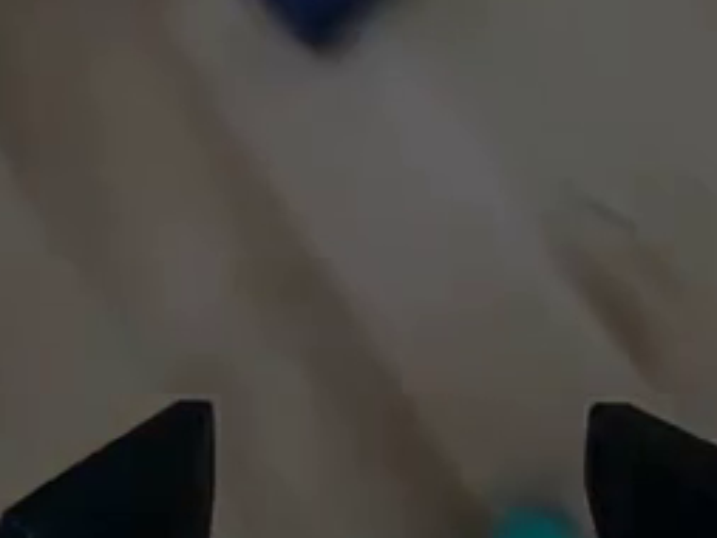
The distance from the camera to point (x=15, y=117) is twenty-two centimetres.
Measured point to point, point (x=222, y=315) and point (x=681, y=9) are twelve centimetres apart.
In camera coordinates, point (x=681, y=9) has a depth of nineteen centimetres.
